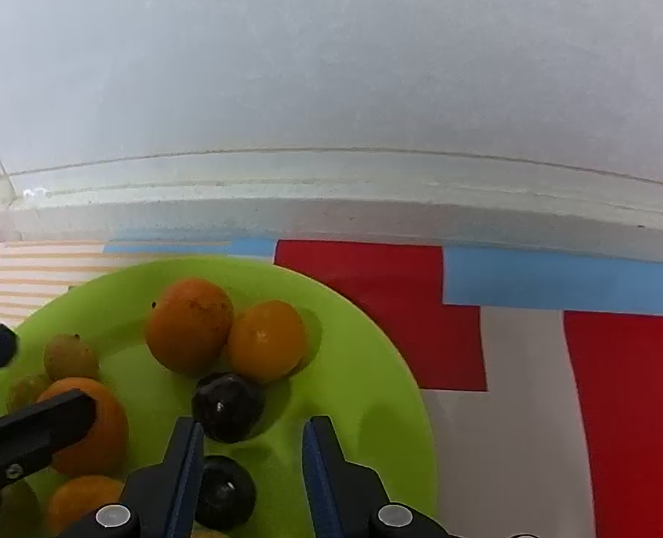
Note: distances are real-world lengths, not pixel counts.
> From the spot at pixel (142,299), how far is the spot at pixel (239,296)?
Straight line: 0.05 m.
> Can you measure the spot at pixel (294,290) to the plum at pixel (225,492)?
They're about 0.10 m apart.
